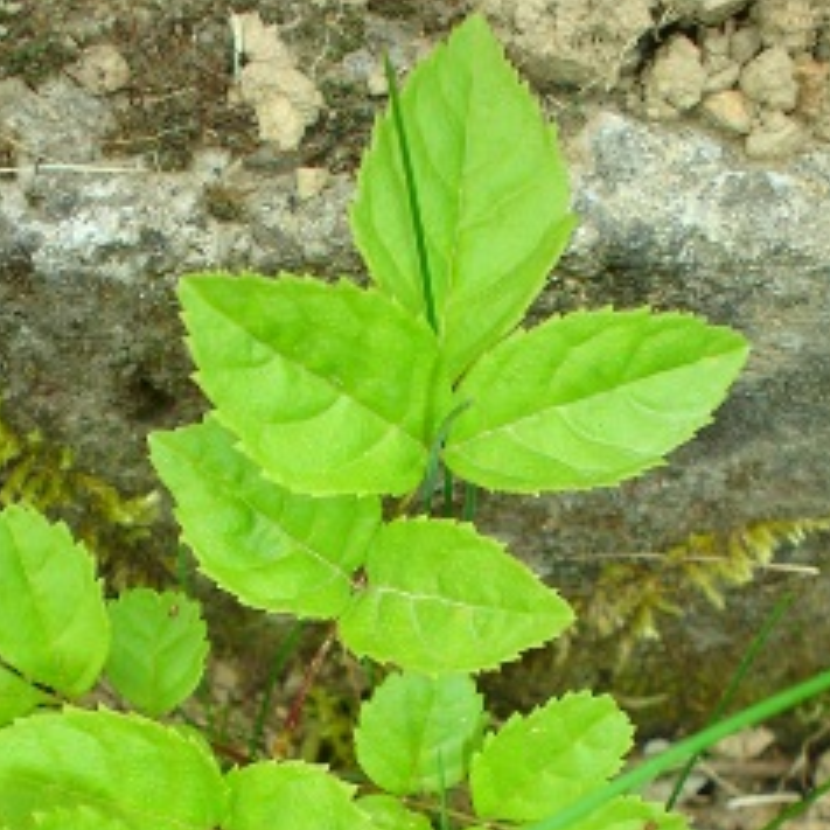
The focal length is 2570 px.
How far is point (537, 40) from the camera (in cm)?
37.4
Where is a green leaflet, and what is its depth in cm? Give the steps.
Location: (464, 194)
Endpoints: (457, 376), (471, 19)
Span in the image = √((471 − 457)² + (376 − 19)²) = 357 px
Physical span ≈ 4.6 cm
Depth = focal length × physical span ÷ span in the image = 2570 × 4.6 ÷ 357 = 33.1 cm
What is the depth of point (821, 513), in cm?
42.9
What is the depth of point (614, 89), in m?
0.383
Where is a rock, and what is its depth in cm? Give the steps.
Location: (274, 85)
Endpoints: (243, 15), (299, 145)
Span in the image = √((299 − 243)² + (145 − 15)²) = 142 px
Physical span ≈ 2.1 cm
Depth = focal length × physical span ÷ span in the image = 2570 × 2.1 ÷ 142 = 38.0 cm
